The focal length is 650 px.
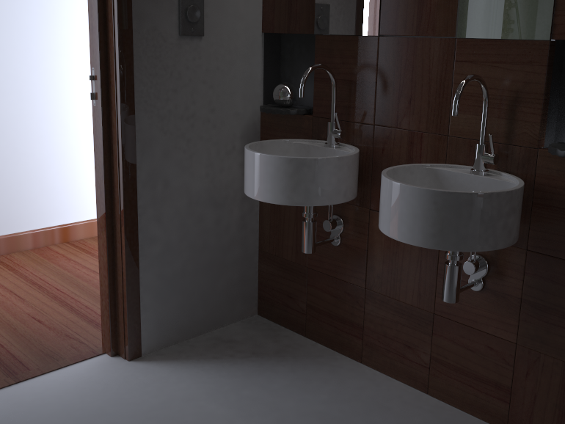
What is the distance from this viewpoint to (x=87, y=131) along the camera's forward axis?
157 inches

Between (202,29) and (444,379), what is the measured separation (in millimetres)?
1580

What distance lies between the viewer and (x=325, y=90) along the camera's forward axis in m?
2.50

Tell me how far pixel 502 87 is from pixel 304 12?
2.95 ft

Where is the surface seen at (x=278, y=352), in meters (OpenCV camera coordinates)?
(-0.02, 0.57, 2.69)

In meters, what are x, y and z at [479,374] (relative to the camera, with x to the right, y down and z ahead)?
(0.67, 0.55, 2.19)

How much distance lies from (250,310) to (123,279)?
2.27 ft

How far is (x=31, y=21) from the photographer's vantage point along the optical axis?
3626 millimetres

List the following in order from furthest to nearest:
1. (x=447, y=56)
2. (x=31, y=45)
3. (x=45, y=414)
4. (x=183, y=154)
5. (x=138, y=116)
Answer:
(x=31, y=45), (x=183, y=154), (x=138, y=116), (x=45, y=414), (x=447, y=56)

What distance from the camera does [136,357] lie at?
2621mm

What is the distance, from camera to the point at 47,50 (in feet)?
12.2

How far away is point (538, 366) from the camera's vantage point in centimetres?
203

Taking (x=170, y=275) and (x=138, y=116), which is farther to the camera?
(x=170, y=275)

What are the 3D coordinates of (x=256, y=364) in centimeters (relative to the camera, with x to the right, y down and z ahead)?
(-10, 60, 259)

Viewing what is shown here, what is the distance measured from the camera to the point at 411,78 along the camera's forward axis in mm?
2200

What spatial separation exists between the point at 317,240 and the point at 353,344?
441 mm

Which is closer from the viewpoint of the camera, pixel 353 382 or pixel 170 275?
pixel 353 382

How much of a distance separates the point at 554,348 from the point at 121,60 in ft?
5.67

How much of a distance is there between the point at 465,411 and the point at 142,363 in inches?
48.3

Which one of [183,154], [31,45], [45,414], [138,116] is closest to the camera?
[45,414]

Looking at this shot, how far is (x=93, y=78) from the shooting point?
7.83 ft

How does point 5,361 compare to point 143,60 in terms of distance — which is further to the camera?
point 5,361

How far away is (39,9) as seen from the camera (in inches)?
143
